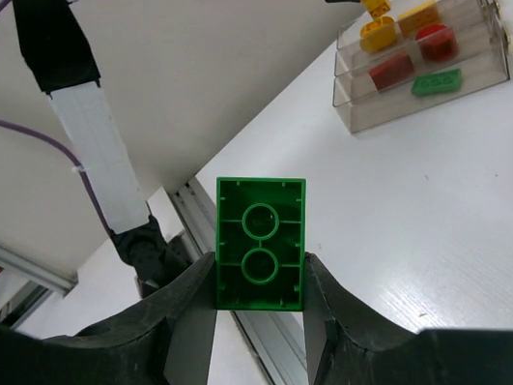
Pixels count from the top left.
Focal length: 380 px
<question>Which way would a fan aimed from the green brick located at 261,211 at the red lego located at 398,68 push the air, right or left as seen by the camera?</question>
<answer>Right</answer>
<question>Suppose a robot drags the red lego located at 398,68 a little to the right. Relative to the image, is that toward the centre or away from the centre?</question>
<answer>Away from the centre</answer>
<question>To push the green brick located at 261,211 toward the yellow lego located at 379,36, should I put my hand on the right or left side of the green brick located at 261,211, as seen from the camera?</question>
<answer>Left</answer>
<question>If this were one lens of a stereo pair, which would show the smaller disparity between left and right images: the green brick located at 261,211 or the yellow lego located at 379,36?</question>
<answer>The yellow lego</answer>
